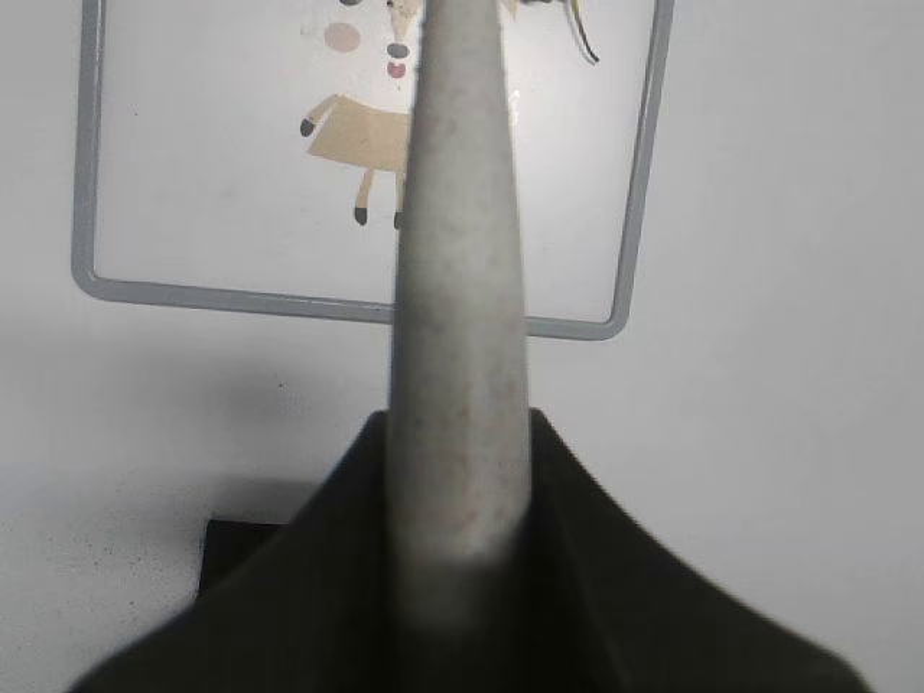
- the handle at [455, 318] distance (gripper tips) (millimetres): 40
